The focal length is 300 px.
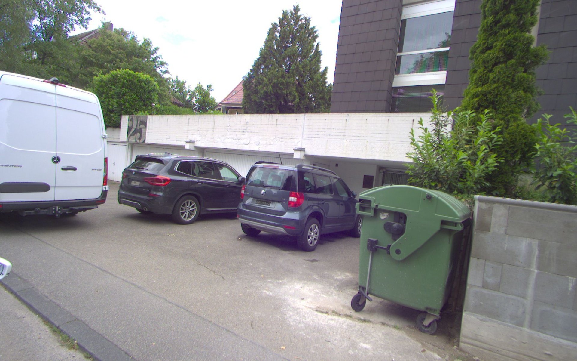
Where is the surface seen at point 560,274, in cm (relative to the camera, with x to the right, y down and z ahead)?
(224, 68, 246)

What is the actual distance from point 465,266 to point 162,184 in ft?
19.8

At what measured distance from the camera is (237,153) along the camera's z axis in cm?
1219

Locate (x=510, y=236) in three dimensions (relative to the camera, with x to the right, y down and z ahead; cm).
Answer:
(196, 41, 264)

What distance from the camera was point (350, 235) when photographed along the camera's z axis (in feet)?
27.4

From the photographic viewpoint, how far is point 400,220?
304 centimetres

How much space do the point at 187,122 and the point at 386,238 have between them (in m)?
11.7

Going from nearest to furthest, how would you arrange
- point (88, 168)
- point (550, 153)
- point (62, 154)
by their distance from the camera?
1. point (550, 153)
2. point (62, 154)
3. point (88, 168)

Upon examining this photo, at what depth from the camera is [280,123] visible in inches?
411

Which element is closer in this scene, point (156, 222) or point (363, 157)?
point (156, 222)

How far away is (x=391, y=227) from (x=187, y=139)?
11.5m

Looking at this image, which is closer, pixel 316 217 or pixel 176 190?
pixel 316 217

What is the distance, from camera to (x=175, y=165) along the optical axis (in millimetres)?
7045

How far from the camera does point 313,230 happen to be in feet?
19.5

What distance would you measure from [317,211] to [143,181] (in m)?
4.03

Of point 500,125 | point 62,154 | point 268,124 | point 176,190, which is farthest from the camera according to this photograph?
point 268,124

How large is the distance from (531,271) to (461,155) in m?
1.78

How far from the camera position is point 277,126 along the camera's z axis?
34.3 feet

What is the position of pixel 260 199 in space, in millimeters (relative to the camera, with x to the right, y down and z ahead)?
(-601, 219, 6045)

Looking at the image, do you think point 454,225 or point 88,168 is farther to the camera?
point 88,168

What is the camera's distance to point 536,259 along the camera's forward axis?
253cm

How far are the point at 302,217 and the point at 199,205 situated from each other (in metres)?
3.23

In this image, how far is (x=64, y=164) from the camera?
212 inches
